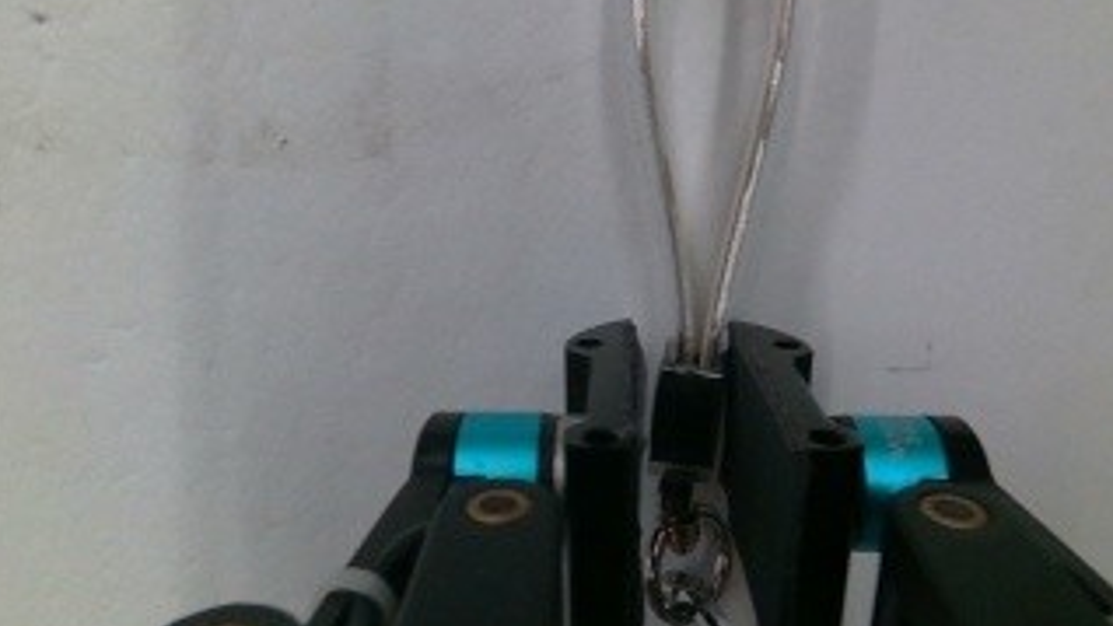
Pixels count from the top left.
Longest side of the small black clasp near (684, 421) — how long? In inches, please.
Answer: It's about 0.4in long.
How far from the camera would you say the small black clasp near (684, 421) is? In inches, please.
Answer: Estimated at 3.6in.
